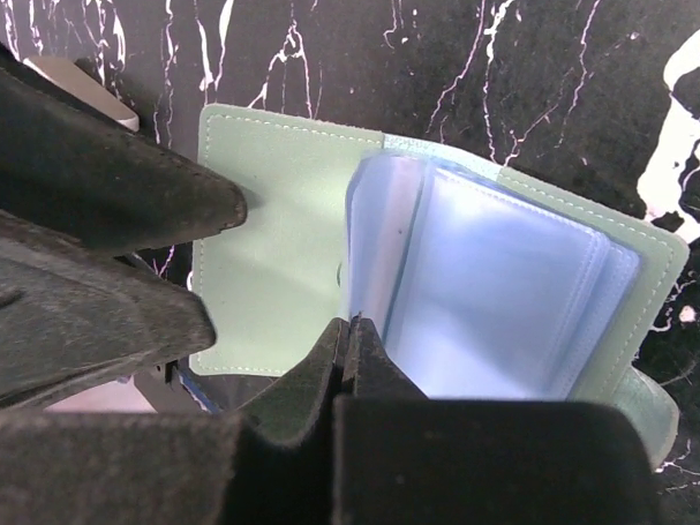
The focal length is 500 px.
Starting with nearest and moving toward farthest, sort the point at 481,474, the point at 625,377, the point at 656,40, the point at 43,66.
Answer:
the point at 481,474 < the point at 656,40 < the point at 625,377 < the point at 43,66

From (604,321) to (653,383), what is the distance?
0.023 m

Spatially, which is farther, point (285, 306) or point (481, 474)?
point (285, 306)

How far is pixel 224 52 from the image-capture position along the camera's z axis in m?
0.237

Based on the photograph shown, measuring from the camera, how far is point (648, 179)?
0.429 ft

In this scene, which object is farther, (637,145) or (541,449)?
(637,145)

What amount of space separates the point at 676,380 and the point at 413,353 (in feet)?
0.289

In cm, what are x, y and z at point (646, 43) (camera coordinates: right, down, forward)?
(7.6, -5.6, 12.4)

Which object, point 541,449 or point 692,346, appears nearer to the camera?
point 541,449

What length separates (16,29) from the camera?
39.7cm

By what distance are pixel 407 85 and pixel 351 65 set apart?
2.7 centimetres

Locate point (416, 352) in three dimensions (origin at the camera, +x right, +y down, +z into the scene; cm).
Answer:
(2.6, 3.5, 19.1)

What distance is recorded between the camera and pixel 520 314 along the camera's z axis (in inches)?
6.28

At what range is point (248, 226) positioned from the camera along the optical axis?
0.579 ft

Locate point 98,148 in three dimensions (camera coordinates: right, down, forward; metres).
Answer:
(-0.072, -0.033, 0.148)

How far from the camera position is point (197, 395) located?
347 millimetres

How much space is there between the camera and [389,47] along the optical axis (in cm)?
17.6

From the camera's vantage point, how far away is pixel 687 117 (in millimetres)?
121

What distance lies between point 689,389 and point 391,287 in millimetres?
100

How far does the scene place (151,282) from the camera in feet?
0.322

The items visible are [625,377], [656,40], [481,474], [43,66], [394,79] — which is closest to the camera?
[481,474]

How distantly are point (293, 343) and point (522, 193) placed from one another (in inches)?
4.10

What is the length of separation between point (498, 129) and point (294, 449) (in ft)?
0.449
